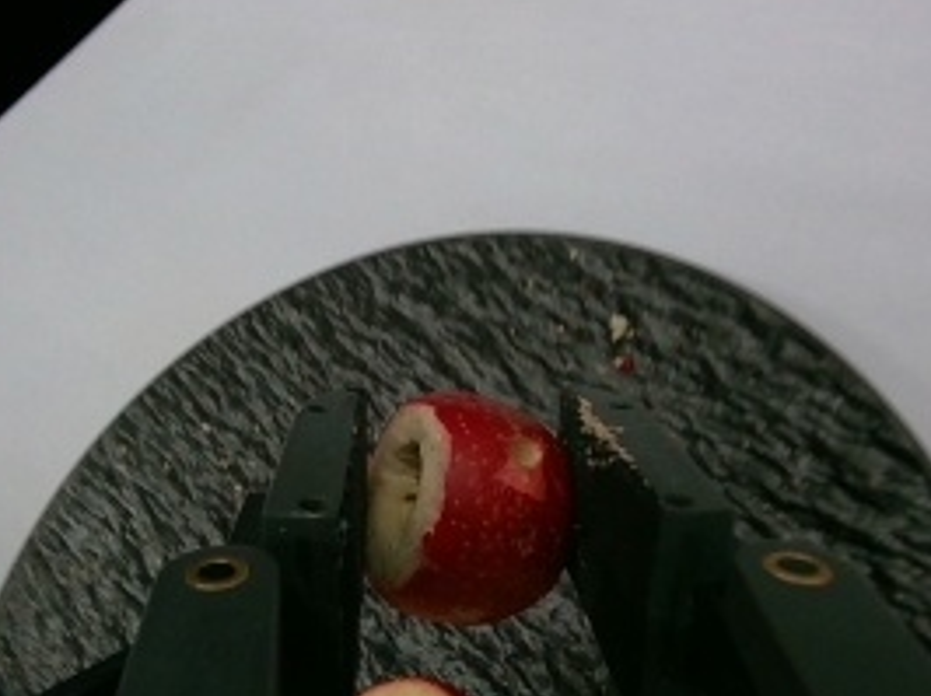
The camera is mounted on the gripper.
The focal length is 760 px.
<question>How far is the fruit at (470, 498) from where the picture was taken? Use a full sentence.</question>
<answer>Looking through the camera, the fruit at (470, 498) is about 9.2 cm away.</answer>
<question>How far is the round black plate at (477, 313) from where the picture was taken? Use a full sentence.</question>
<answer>Looking through the camera, the round black plate at (477, 313) is about 19.0 cm away.</answer>
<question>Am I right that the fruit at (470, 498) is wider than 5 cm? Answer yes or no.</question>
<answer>no</answer>
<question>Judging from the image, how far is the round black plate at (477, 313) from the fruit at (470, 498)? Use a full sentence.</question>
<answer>Going straight from the round black plate at (477, 313) to the fruit at (470, 498) covers 10.5 cm.</answer>
